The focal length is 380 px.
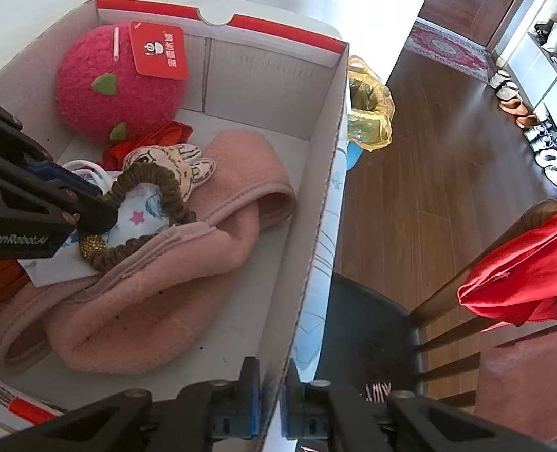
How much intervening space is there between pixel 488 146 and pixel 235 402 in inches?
80.16

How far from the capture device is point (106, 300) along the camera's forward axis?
0.173 metres

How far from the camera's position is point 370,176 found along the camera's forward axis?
141.3cm

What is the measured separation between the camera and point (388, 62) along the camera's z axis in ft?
4.050

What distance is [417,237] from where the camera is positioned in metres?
1.289

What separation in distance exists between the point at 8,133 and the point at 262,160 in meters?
0.160

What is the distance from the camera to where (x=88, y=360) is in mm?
175

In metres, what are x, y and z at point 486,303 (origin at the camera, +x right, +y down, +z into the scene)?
(0.256, 0.088, 0.414)

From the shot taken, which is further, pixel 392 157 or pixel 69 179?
pixel 392 157

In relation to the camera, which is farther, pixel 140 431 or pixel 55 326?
pixel 55 326

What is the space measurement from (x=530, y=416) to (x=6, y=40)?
789 mm

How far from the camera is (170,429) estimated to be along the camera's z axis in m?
0.065

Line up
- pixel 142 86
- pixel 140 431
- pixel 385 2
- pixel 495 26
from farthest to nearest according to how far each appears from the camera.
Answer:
1. pixel 495 26
2. pixel 385 2
3. pixel 142 86
4. pixel 140 431

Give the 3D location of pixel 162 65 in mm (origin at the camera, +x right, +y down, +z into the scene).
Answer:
(-77, -110, 236)

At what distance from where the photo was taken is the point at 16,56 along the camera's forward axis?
0.191 m

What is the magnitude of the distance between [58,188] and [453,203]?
4.978 ft

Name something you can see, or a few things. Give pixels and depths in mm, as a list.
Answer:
- patterned cloth (137,216): 199 mm
- pink towel (155,306): 195 mm

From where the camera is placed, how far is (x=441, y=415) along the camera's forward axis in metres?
0.069
